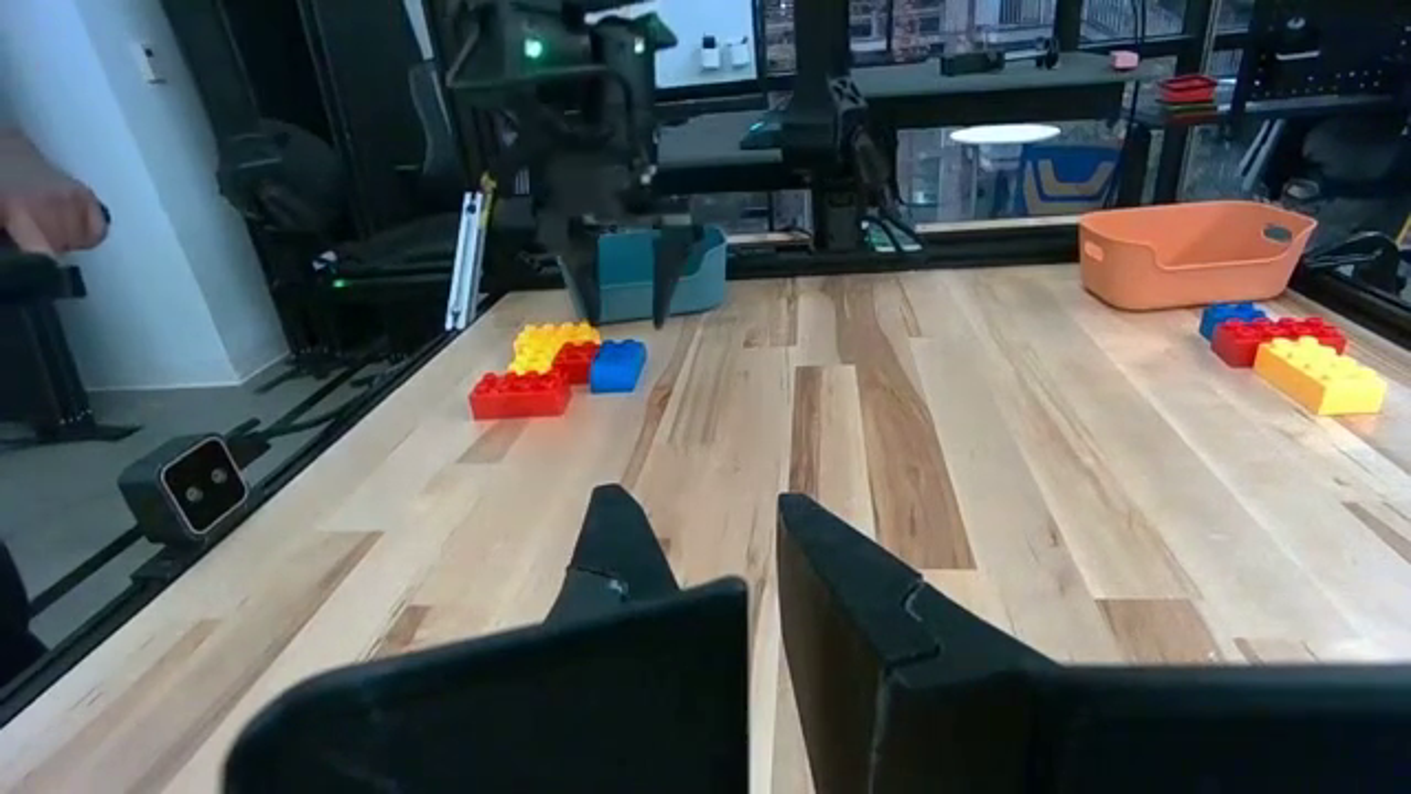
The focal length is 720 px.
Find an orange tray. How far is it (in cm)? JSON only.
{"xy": [1242, 241], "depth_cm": 60.7}
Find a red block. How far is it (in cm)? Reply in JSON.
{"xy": [512, 395], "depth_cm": 49.7}
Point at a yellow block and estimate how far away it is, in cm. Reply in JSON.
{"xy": [1330, 384], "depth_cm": 40.9}
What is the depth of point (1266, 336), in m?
0.47
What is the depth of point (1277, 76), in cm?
191.1
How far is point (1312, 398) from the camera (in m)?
0.42
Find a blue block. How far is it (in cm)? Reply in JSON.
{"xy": [620, 362], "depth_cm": 52.6}
